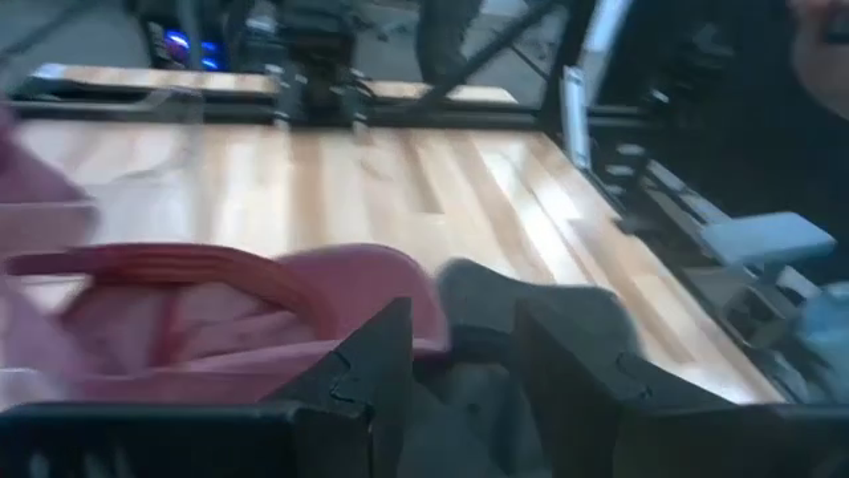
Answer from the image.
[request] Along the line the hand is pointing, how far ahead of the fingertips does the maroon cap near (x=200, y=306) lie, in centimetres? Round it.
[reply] 21 cm
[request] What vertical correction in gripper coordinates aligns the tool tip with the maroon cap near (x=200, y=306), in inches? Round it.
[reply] down: 4 in
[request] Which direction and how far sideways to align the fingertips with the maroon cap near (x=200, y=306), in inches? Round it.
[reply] left: 8 in
